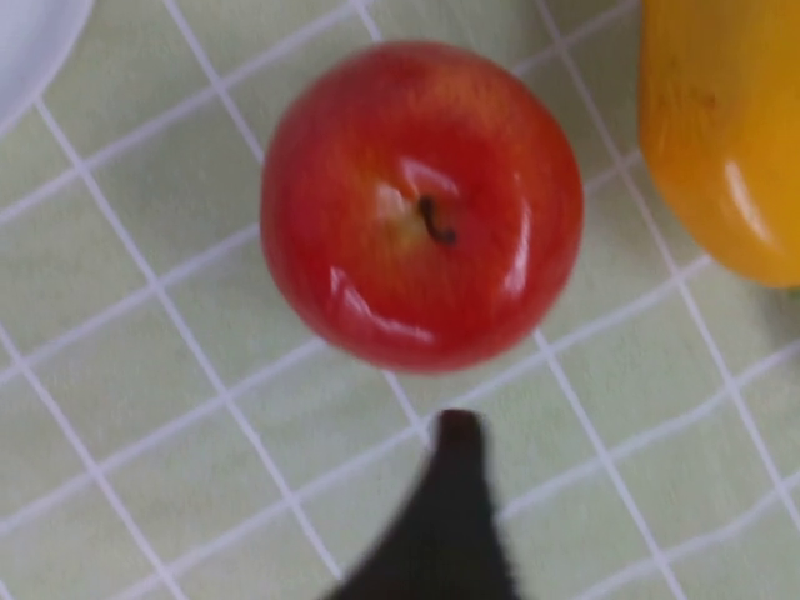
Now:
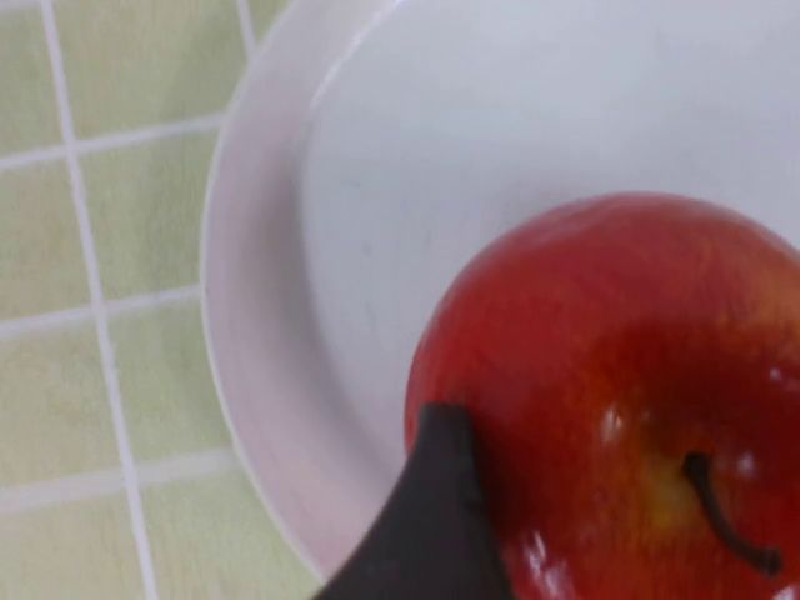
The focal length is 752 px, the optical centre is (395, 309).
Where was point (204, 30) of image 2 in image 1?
out of view
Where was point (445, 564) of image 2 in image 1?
on the gripper
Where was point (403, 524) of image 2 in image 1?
on the gripper
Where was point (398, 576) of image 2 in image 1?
on the gripper
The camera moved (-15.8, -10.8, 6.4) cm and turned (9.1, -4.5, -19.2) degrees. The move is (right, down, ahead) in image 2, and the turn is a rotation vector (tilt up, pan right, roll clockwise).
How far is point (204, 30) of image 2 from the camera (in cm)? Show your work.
In image 1: out of view, so can't triangulate
Estimated depth ≈ 21.7 cm
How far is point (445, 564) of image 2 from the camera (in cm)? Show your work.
In image 1: it moves with the camera, so can't triangulate
Estimated depth ≈ 6.1 cm
